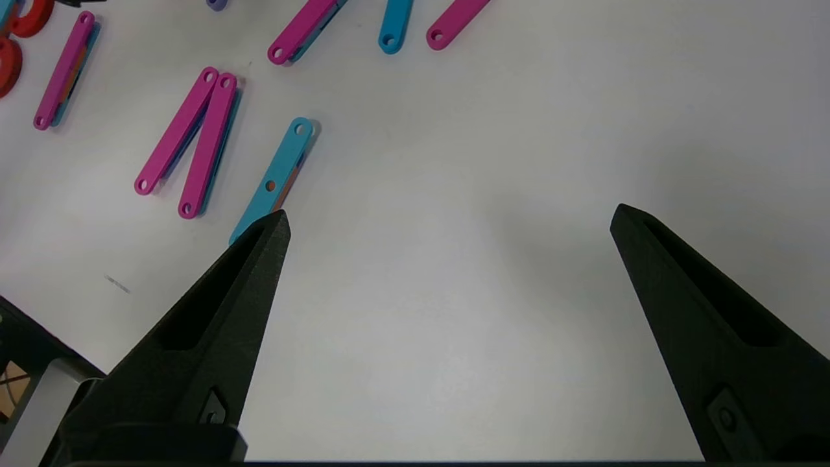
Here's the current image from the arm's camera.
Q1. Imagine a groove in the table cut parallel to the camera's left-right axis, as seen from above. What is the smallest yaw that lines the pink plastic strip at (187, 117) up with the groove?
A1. 53 degrees

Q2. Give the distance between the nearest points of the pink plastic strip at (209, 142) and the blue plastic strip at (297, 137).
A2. 4.4 cm

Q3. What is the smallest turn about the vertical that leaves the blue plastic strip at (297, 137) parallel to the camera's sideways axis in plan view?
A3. 60 degrees

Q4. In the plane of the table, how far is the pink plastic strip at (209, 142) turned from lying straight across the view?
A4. 73 degrees

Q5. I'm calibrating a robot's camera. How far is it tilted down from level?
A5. 71 degrees

